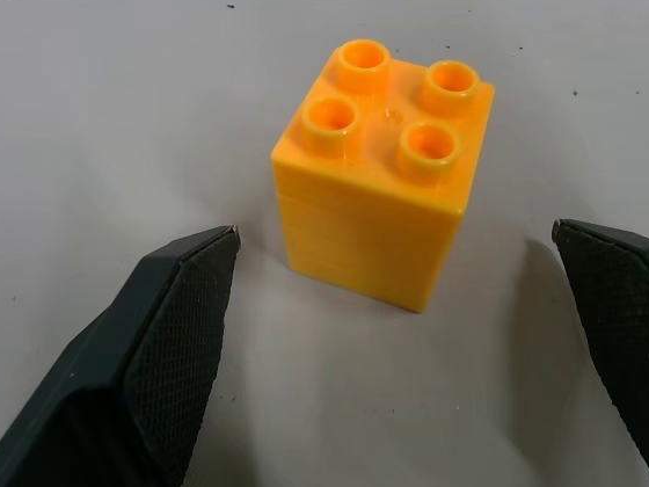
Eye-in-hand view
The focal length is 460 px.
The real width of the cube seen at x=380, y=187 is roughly 3 centimetres.
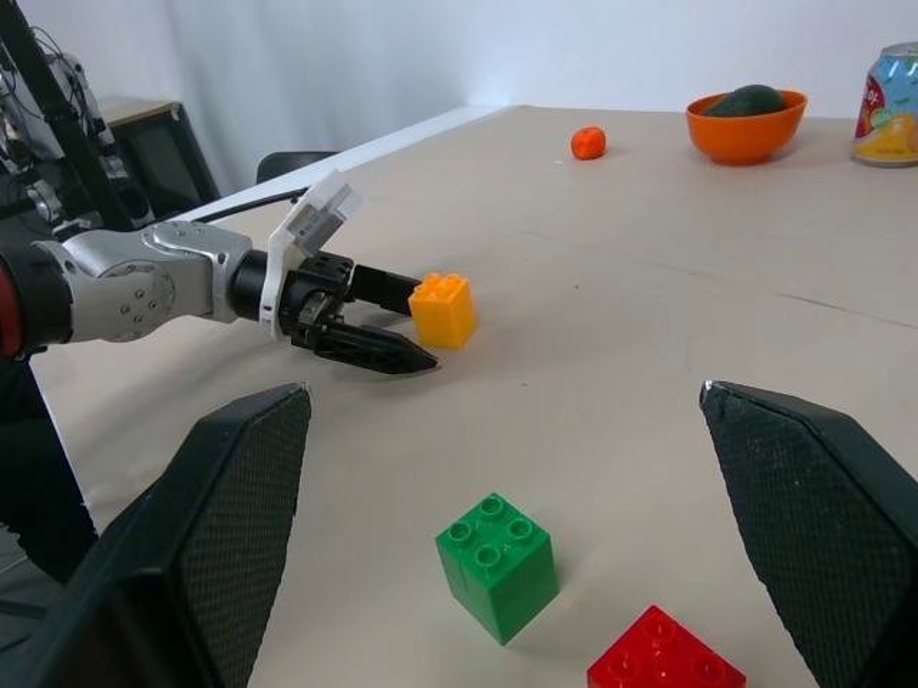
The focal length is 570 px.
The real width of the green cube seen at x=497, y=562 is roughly 5 centimetres.
